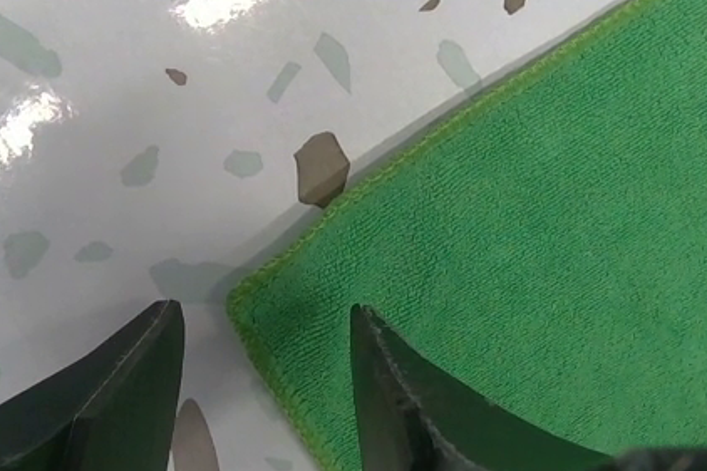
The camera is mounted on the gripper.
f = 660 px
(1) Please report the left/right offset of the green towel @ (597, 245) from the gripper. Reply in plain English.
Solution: Around 0.093 m right.
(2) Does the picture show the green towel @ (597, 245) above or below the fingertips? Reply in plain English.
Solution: The green towel @ (597, 245) appears above the fingertips in the picture.
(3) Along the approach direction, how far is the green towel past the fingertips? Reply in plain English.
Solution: 0.034 m from the fingertips.
